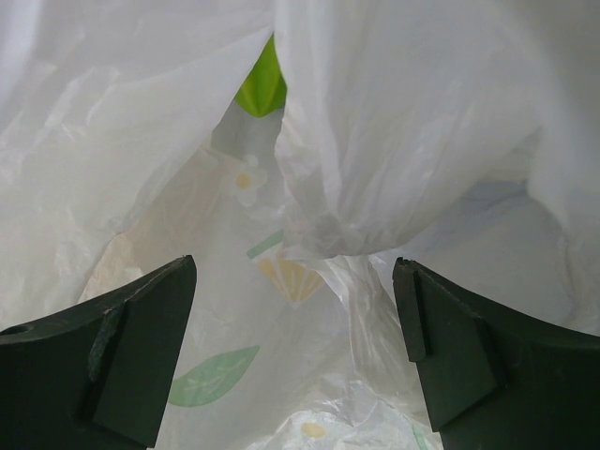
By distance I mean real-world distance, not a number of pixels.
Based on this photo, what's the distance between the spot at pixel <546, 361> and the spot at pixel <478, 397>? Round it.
3 centimeters
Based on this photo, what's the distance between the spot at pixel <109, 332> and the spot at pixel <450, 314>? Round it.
9 centimeters
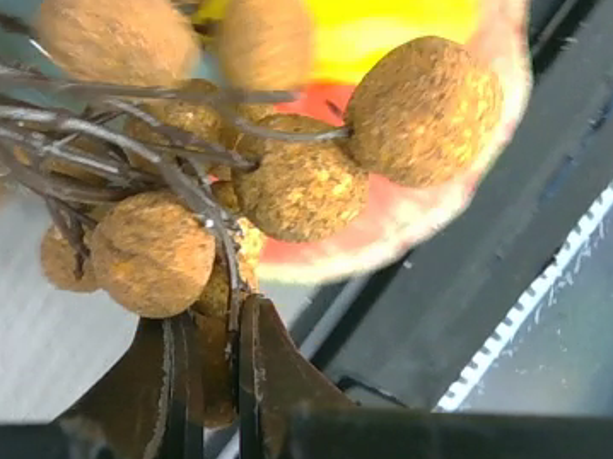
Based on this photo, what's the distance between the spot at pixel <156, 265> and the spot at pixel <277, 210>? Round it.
2 centimeters
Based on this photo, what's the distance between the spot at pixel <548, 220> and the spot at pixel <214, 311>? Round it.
30 centimeters
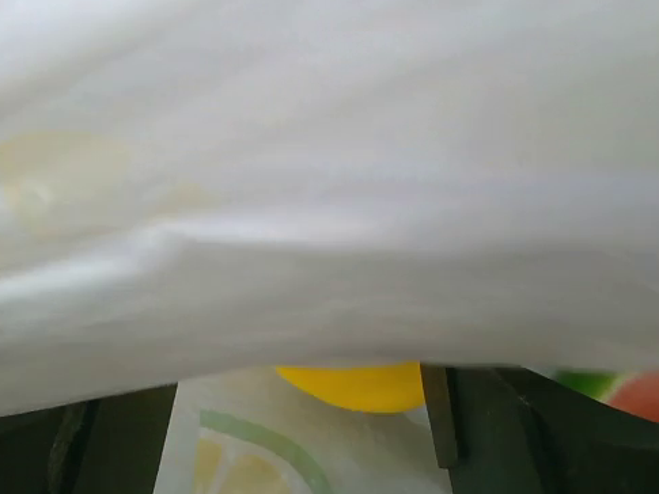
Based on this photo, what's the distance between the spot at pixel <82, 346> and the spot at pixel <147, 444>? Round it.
4 centimeters
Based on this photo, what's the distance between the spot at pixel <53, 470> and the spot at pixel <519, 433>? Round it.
7 centimeters
